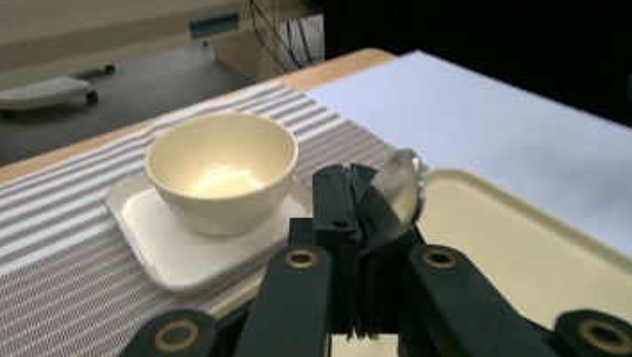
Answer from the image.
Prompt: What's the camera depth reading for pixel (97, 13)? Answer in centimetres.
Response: 123.2 cm

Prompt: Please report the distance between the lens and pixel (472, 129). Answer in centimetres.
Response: 47.8 cm

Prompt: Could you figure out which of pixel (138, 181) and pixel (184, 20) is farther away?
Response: pixel (184, 20)

